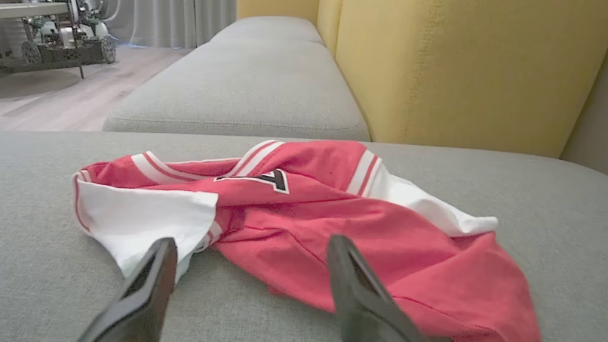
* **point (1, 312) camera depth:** 22.6 centimeters
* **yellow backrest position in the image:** (478, 26)
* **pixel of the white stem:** can't see any white stem
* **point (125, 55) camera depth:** 309.0 centimeters
